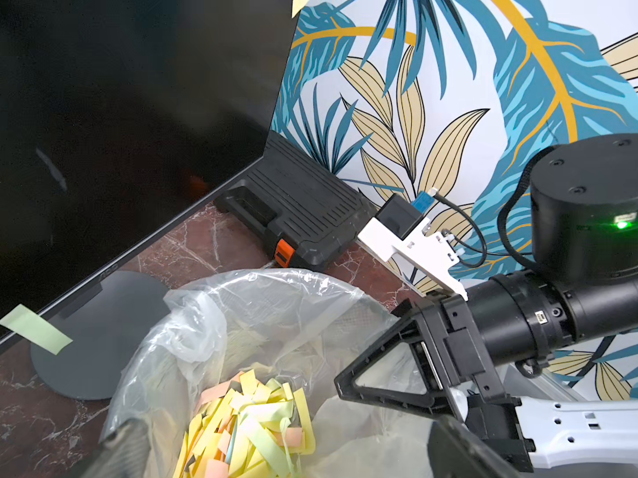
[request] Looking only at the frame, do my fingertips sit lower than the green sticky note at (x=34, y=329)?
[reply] Yes.
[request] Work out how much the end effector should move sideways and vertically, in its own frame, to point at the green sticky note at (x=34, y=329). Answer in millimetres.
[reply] It's 233 millimetres left and 86 millimetres down.
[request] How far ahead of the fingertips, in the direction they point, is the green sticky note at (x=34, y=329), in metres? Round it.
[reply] Around 0.15 metres forward.
